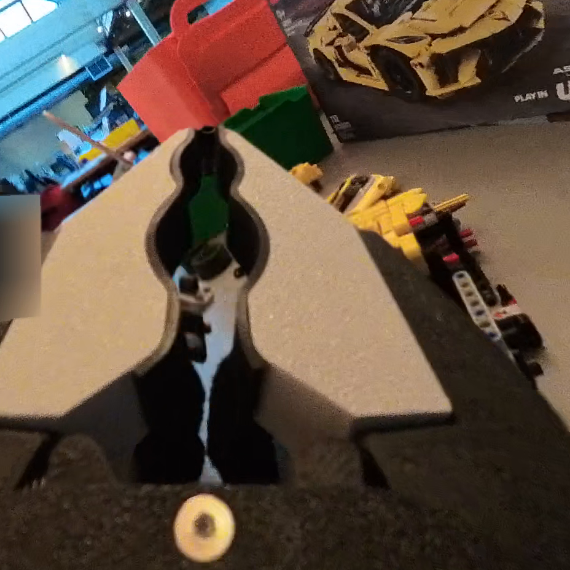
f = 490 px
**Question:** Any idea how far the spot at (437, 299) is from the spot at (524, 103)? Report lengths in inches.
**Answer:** Around 17.4 inches.

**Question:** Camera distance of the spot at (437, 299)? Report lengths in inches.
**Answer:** Its depth is about 3.4 inches.

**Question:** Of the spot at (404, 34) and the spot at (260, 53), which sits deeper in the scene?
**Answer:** It would be the spot at (260, 53).

